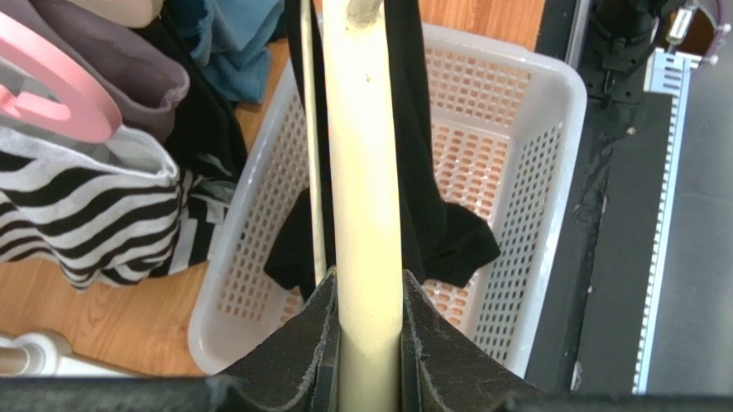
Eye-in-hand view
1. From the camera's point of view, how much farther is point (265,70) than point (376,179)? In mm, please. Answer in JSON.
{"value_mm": 495}
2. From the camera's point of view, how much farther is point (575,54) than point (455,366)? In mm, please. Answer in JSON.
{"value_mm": 514}
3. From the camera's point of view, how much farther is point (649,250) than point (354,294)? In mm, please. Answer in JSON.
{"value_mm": 431}
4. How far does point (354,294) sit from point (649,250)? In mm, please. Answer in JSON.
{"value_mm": 517}
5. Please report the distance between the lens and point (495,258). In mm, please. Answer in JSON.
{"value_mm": 514}
